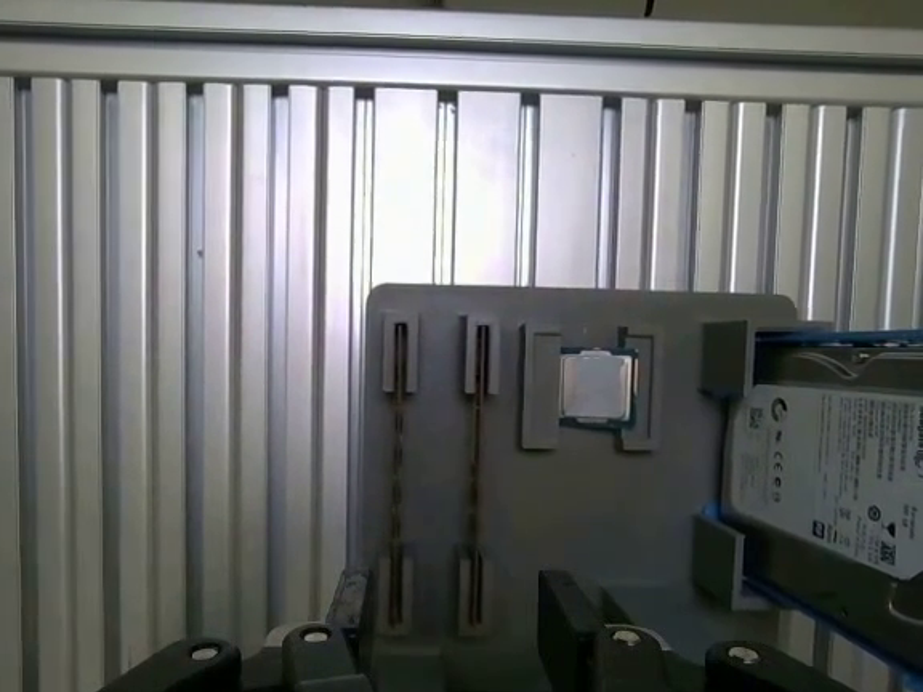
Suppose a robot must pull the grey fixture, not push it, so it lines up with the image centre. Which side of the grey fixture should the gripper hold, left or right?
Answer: left
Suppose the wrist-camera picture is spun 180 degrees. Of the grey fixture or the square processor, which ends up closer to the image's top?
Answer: the grey fixture
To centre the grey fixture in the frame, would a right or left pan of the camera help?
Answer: right
